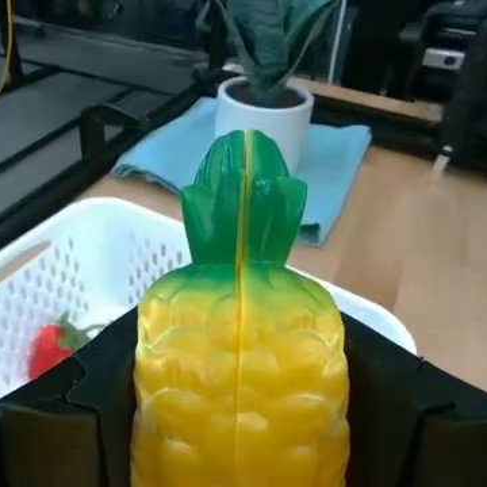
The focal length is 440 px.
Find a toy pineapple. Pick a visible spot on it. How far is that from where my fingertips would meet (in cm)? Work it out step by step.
Where the fingertips would meet: at (234, 324), depth ≈ 11.0 cm
Toy pineapple: at (240, 355), depth ≈ 6.5 cm
Ahead = object depth − fingertip depth = 6.5 − 11.0 = -4.5 cm
Right of the fingertips ≈ -0.3 cm
Down from the fingertips ≈ -0.3 cm
Total distance = √(ahead² + right² + down²) = √((-4.5)² + (-0.3)² + (-0.3)²) = 4.5 cm
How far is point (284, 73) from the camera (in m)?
0.408
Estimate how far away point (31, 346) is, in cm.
25.2
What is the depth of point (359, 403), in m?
0.076
